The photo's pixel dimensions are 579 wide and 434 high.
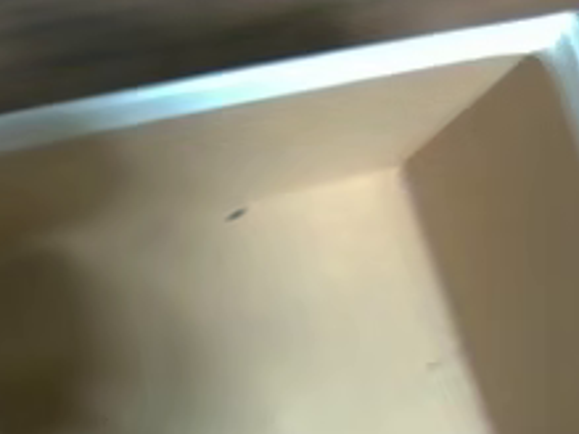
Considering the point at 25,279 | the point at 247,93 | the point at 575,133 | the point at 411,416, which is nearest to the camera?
the point at 247,93

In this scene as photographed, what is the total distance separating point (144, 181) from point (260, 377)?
0.256ft

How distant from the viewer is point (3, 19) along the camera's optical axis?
0.279 m

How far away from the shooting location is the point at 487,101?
23.8cm

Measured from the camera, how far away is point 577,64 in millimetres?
208

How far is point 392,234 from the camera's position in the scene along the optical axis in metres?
0.292

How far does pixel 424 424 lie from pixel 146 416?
90mm

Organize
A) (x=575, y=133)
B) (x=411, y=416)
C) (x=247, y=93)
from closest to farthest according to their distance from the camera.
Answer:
1. (x=247, y=93)
2. (x=575, y=133)
3. (x=411, y=416)

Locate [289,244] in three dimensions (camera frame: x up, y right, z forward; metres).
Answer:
(-0.009, -0.001, 0.281)

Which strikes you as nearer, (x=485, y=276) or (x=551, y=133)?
(x=551, y=133)

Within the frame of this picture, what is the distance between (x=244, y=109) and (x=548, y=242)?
0.090 meters

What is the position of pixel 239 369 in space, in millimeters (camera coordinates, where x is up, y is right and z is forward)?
(-47, -16, 264)

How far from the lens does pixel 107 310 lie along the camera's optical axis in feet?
0.846

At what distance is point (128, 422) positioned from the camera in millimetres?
250

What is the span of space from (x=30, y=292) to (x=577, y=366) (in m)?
0.156

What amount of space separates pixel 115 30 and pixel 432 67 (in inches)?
5.06

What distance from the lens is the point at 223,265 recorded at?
272mm

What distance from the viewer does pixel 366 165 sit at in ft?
0.919

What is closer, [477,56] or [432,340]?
[477,56]

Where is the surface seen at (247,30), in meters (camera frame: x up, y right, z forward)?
(0.064, -0.015, 0.303)

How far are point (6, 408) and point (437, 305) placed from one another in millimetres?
142

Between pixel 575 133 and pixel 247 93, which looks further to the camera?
pixel 575 133

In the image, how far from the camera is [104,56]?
11.21 inches
